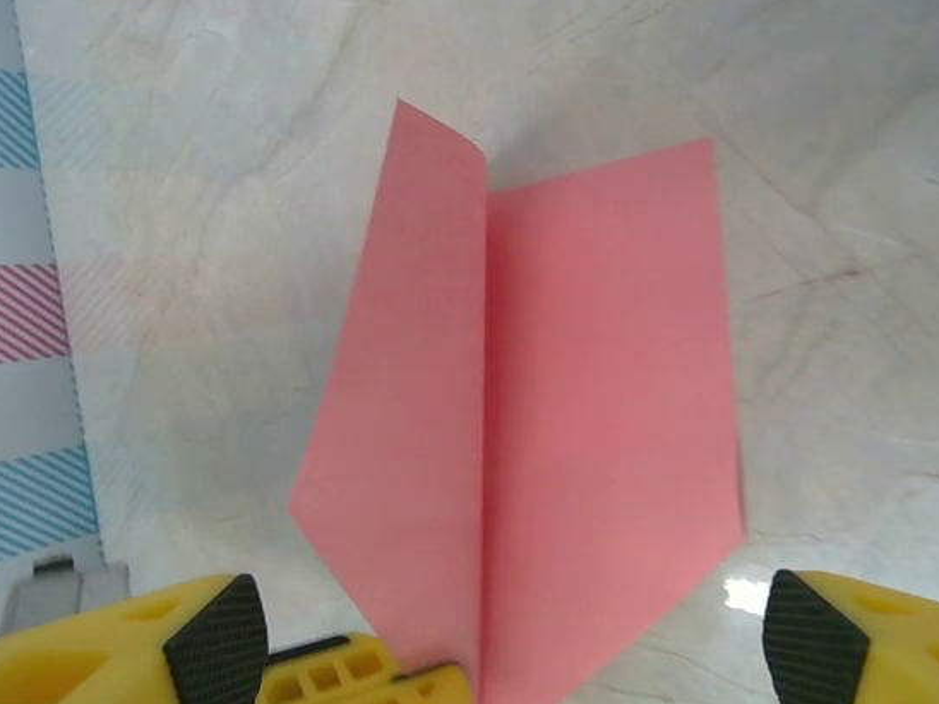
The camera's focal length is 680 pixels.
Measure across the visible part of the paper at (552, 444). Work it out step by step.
Actual span: about 10.5 cm
Endpoints: (319, 417), (736, 466)
Span in the image = sqrt((736 - 319)^2 + (466 - 417)^2) = 420 px
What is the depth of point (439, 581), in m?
0.193
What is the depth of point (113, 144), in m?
0.440
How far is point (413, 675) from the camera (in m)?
0.201
